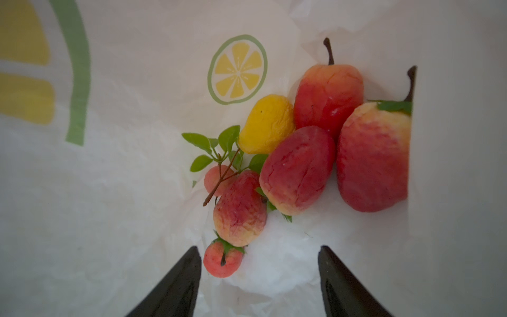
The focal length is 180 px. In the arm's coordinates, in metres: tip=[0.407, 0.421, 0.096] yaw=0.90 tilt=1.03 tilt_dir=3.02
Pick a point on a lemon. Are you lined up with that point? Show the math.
Lemon: at (270, 126)
Going straight down, the gripper lands at: (322, 243)
Gap right in the picture ≈ -0.021 m
Gap up in the picture ≈ 0.098 m
Picture right, in the arm's axes = (cos(yaw), sin(yaw)) = (cos(0.90), sin(0.90)) = (0.622, 0.783)
Picture up, in the arm's axes = (-sin(yaw), cos(yaw)) = (-0.783, 0.622)
Move = gap right · picture right + gap up · picture up = -0.021 · (0.622, 0.783) + 0.098 · (-0.783, 0.622) = (-0.090, 0.045) m
Goal = tip + move = (0.407, 0.421) + (-0.090, 0.045) = (0.317, 0.466) m
Length of the move = √((-0.090)² + 0.045²) = 0.101 m
Lined up (within 0.02 m)? 0.101 ≥ 0.02, so no
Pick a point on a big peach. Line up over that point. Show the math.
Big peach: at (374, 143)
Going straight down, the gripper lands at: (322, 243)
Gap right in the picture ≈ 0.057 m
Gap up in the picture ≈ 0.058 m
Picture right, in the arm's axes = (cos(yaw), sin(yaw)) = (cos(0.90), sin(0.90)) = (0.622, 0.783)
Picture up, in the arm's axes = (-sin(yaw), cos(yaw)) = (-0.783, 0.622)
Move = gap right · picture right + gap up · picture up = 0.057 · (0.622, 0.783) + 0.058 · (-0.783, 0.622) = (-0.010, 0.081) m
Goal = tip + move = (0.407, 0.421) + (-0.010, 0.081) = (0.397, 0.502) m
Length of the move = √((-0.010)² + 0.081²) = 0.082 m
Lined up to begin with (within 0.02 m)? 0.082 ≥ 0.02, so no
